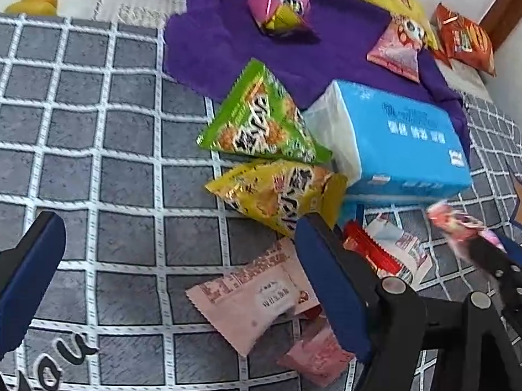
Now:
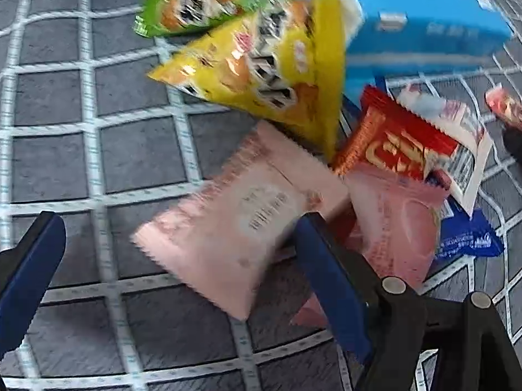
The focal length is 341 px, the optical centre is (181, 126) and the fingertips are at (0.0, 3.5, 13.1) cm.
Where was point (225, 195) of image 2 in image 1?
[252, 281]
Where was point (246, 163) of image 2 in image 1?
[270, 264]
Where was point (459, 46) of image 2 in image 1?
[427, 192]
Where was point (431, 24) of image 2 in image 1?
[407, 181]
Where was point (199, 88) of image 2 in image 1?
[241, 205]
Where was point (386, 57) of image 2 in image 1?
[371, 196]
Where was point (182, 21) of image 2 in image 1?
[236, 147]
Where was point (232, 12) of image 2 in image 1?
[274, 151]
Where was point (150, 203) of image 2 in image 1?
[196, 276]
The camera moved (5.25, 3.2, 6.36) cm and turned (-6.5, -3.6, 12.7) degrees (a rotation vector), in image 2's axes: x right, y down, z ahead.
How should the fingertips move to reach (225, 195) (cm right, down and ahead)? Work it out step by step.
In image 1: (252, 281)
Lens distortion: too large to triangulate
Depth by eye ≈ 12.9 cm
Right of the camera = (x − centre x) × depth ÷ focal length = (225 − 181) × 12.9 ÷ 341 = 1.7 cm
Down from the camera = (y − centre y) × depth ÷ focal length = (195 − 126) × 12.9 ÷ 341 = 2.6 cm
Offset = (right, down, depth) − fingertips = (1.7, 2.6, 12.9) − (0.0, 3.5, 13.1) = (1.7, -0.9, -0.2) cm
Between the fingers? yes
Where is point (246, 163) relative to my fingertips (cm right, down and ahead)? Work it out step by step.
In image 1: (270, 264)
Lens distortion: too large to triangulate
Depth by eye ≈ 13.7 cm
Right of the camera = (x − centre x) × depth ÷ focal length = (246 − 181) × 13.7 ÷ 341 = 2.6 cm
Down from the camera = (y − centre y) × depth ÷ focal length = (163 − 126) × 13.7 ÷ 341 = 1.5 cm
Offset = (right, down, depth) − fingertips = (2.6, 1.5, 13.7) − (0.0, 3.5, 13.1) = (2.6, -2.0, 0.6) cm
Between the fingers? maybe
